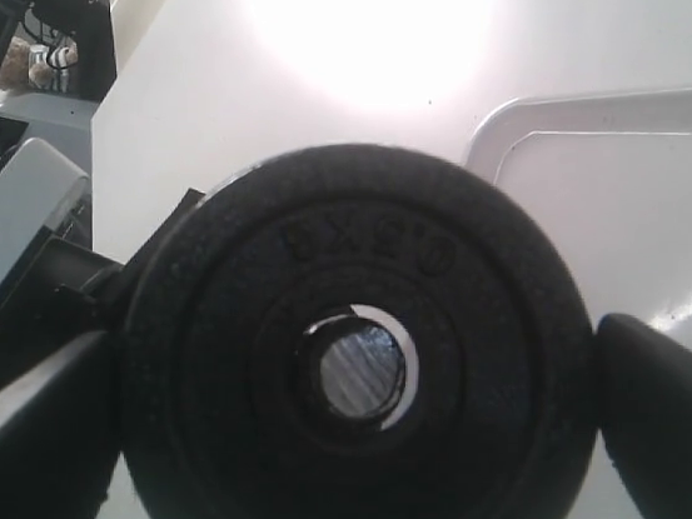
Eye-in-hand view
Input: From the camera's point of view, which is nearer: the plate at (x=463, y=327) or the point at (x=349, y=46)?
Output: The plate at (x=463, y=327)
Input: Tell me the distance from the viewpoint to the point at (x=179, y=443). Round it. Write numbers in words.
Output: Ten centimetres
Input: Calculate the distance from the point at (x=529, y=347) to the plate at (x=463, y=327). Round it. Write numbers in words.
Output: One centimetre
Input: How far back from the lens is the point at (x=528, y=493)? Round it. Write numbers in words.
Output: Ten centimetres
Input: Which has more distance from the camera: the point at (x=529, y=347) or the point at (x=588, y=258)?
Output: The point at (x=588, y=258)
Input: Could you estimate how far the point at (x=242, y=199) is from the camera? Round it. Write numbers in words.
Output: Ten centimetres
